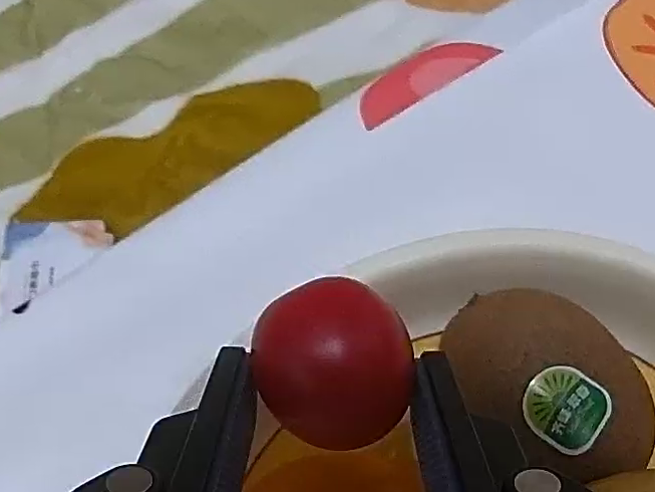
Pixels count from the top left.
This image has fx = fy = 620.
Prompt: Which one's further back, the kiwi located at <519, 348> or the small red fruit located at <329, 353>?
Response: the kiwi

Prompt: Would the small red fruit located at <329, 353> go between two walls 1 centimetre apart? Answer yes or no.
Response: no

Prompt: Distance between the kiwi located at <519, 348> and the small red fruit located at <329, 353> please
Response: 5.6 centimetres

